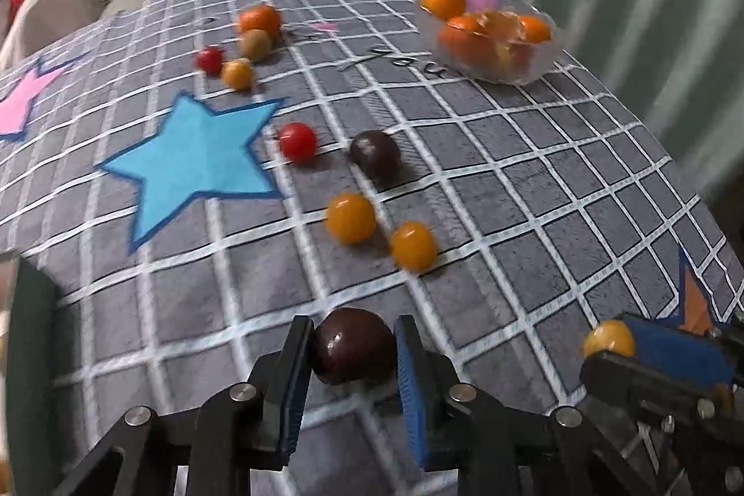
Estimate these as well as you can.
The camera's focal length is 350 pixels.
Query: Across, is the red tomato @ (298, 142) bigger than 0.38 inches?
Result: Yes.
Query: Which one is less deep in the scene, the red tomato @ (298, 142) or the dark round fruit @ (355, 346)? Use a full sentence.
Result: From the camera's viewpoint, the closer of the red tomato @ (298, 142) and the dark round fruit @ (355, 346) is the dark round fruit.
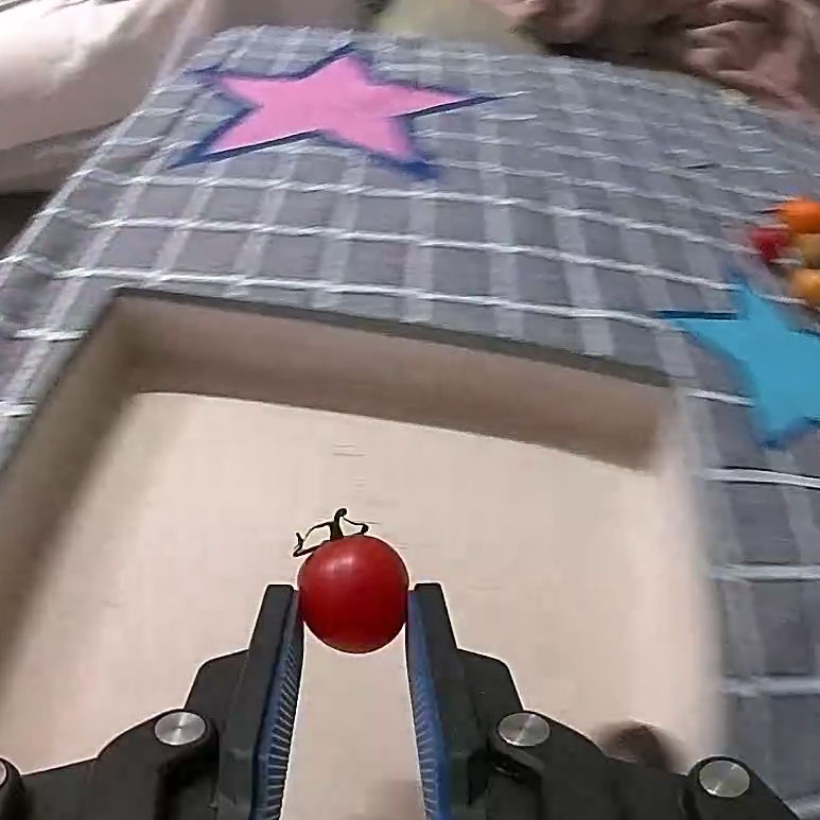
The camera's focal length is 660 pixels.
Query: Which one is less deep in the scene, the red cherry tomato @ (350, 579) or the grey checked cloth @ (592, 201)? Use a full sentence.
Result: From the camera's viewpoint, the closer of the red cherry tomato @ (350, 579) and the grey checked cloth @ (592, 201) is the red cherry tomato.
